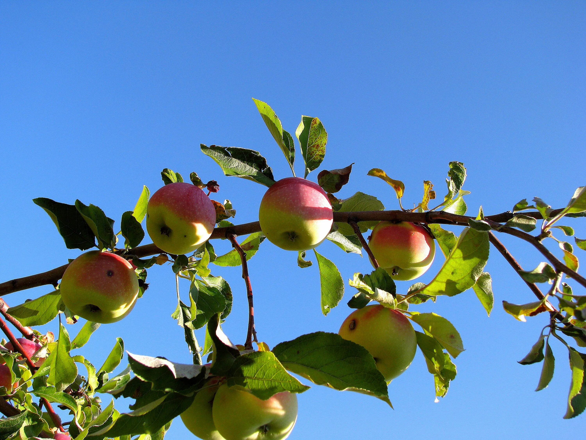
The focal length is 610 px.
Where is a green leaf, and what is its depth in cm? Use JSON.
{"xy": [333, 363], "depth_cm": 44.0}
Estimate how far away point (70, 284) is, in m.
0.562
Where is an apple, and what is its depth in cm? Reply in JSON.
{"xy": [99, 287], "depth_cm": 55.7}
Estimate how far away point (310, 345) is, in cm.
44.8
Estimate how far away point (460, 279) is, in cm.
50.4
